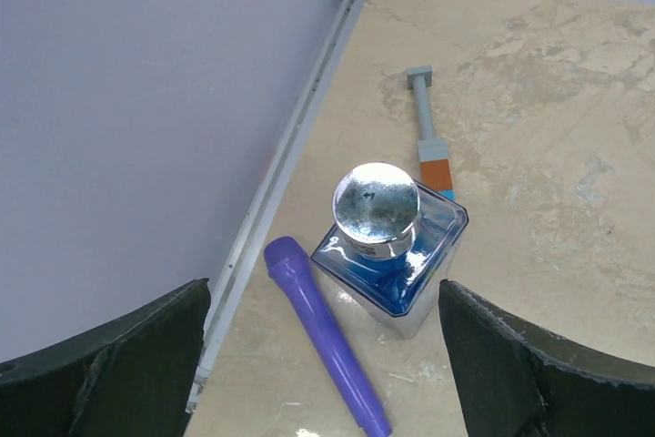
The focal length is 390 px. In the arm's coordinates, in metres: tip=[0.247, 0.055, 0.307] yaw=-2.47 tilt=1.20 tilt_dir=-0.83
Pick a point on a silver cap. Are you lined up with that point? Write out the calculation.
Silver cap: pixel (377, 191)
Where the gripper would land if lowered vertically: (381, 338)
Error right in the image ≈ 0.022 m
Error up in the image ≈ 0.032 m
Image right, in the arm's axes = (cos(yaw), sin(yaw)) = (cos(-2.47), sin(-2.47)) = (-0.783, -0.622)
Image up, in the arm's axes = (-sin(yaw), cos(yaw)) = (0.622, -0.783)
Move = error right × image right + error up × image up = 0.022 × (-0.783, -0.622) + 0.032 × (0.622, -0.783) = (0.003, -0.039) m
Goal = tip + move = (0.247, 0.055) + (0.003, -0.039) = (0.250, 0.016) m
Distance to move = √(0.003² + (-0.039)²) = 0.039 m
Lined up (within 0.02 m)? 0.039 ≥ 0.02, so no
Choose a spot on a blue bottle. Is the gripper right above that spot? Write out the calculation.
Blue bottle: pixel (385, 250)
Where the gripper would land if lowered vertically: (381, 338)
Error right in the image ≈ 0.023 m
Error up in the image ≈ 0.013 m
Image right, in the arm's axes = (cos(yaw), sin(yaw)) = (cos(-2.47), sin(-2.47)) = (-0.783, -0.622)
Image up, in the arm's axes = (-sin(yaw), cos(yaw)) = (0.622, -0.783)
Move = error right × image right + error up × image up = 0.023 × (-0.783, -0.622) + 0.013 × (0.622, -0.783) = (-0.010, -0.024) m
Goal = tip + move = (0.247, 0.055) + (-0.010, -0.024) = (0.237, 0.031) m
Distance to move = √((-0.010)² + (-0.024)²) = 0.026 m
Lined up (within 0.02 m)? 0.026 ≥ 0.02, so no
